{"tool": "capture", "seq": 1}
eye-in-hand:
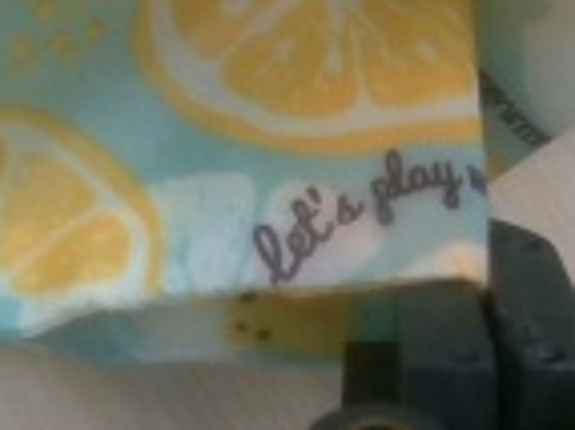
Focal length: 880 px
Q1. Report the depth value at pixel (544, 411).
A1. approximately 2.9 in

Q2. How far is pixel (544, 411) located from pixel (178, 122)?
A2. approximately 2.0 in

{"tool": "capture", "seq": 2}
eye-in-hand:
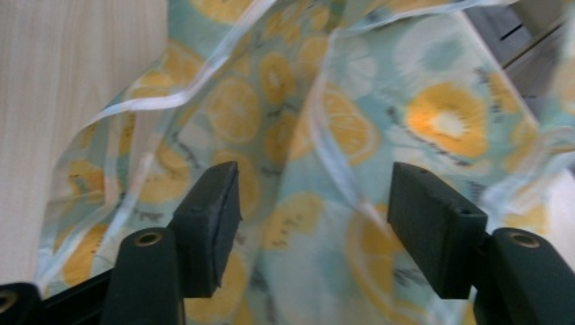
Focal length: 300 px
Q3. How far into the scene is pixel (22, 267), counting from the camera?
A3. approximately 6.5 in

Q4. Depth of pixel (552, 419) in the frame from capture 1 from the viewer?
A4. approximately 2.9 in

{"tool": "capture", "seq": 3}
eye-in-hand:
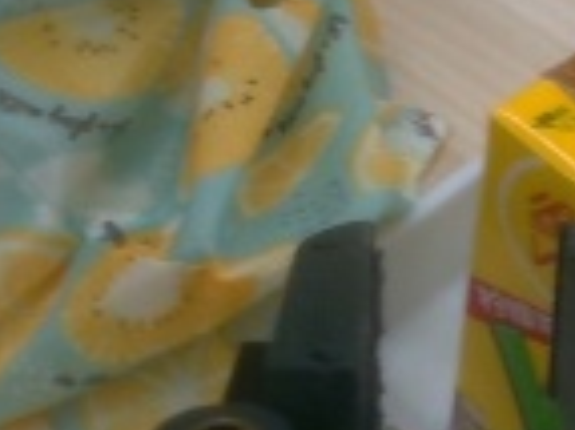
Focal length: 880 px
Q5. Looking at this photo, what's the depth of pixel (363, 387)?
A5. approximately 3.0 in

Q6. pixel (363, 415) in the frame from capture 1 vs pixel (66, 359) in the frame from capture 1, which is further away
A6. pixel (66, 359) in the frame from capture 1

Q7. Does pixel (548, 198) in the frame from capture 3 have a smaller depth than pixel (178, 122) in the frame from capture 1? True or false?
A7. false

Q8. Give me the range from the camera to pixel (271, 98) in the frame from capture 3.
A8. approximately 8.0 in

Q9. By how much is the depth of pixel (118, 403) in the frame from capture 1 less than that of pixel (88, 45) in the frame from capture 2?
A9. 4.5 in

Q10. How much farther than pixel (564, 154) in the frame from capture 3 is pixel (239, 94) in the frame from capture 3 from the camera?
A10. approximately 3.1 in

